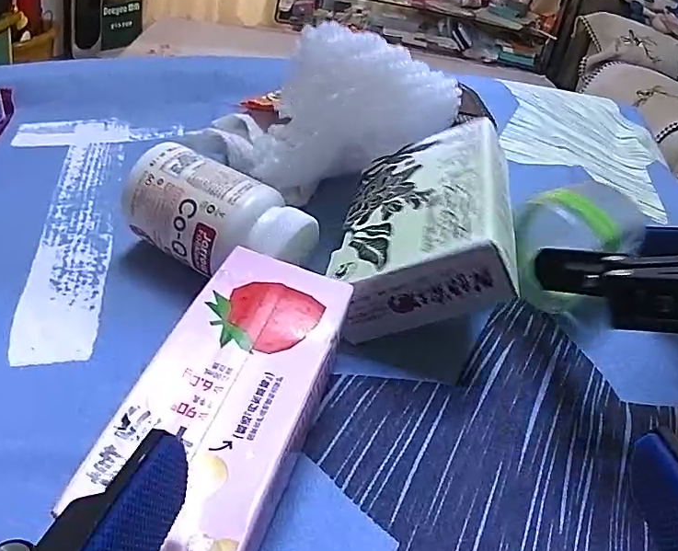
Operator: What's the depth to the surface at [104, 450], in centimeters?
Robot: Its depth is about 14.1 cm.
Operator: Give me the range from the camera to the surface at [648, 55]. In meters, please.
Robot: I'd say 1.808 m.
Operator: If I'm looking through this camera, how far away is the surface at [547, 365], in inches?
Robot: The depth is 9.5 in.
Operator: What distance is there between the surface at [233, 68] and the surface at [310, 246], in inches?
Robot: Roughly 8.7 in in a straight line.
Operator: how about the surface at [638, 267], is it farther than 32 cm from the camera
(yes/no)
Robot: no
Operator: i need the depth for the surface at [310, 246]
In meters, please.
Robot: Looks like 0.235 m.
